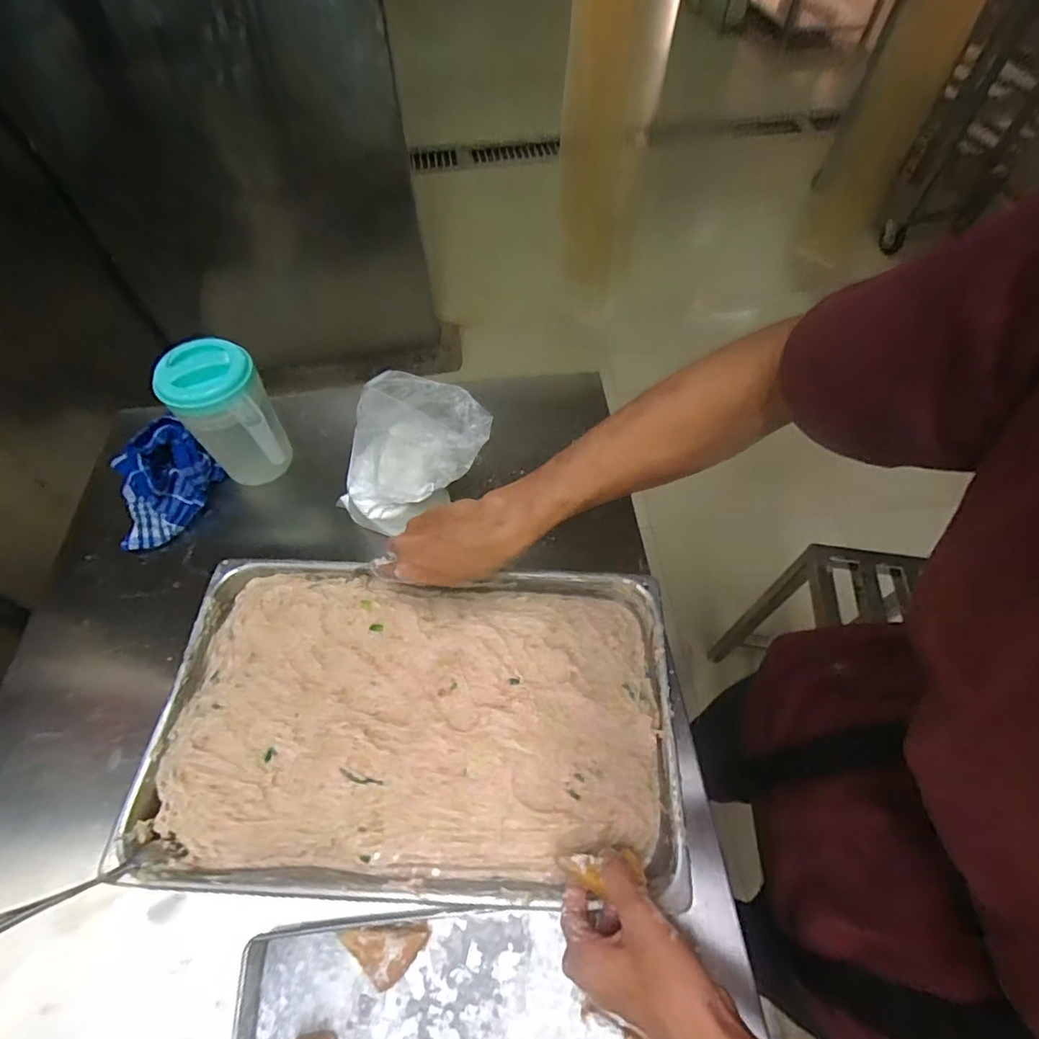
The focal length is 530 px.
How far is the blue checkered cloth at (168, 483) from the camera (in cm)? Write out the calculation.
Edges: (121, 547), (215, 462)
Actual span ~ 17.5 cm
Span in the image = sqrt((215 - 121)**2 + (547 - 462)**2) = 127 px
Distance from the camera = focal length * actual span / span in the image = 530 * 17.5 / 127 = 73.0 cm
